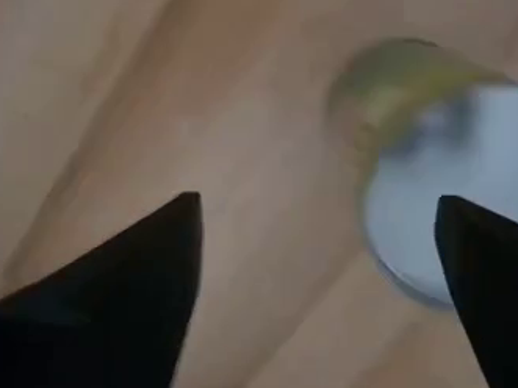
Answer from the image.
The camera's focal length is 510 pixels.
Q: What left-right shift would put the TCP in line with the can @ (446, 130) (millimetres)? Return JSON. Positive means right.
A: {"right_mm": 33}
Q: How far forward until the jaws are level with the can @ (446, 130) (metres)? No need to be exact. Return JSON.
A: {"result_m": 0.03}
